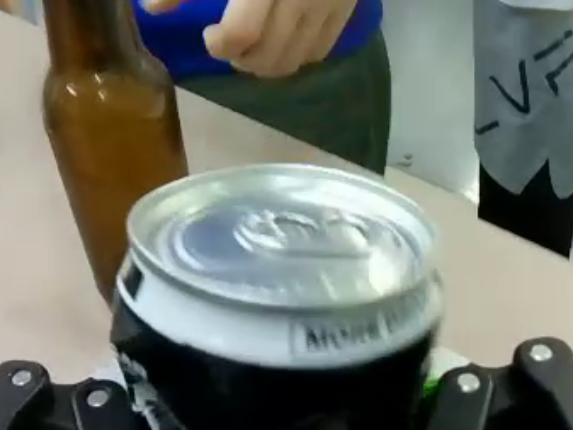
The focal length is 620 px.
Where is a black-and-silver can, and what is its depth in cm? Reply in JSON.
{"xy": [277, 313], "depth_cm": 9.7}
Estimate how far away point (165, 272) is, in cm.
10.5
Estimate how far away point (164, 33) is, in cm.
55.3
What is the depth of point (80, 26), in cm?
21.1
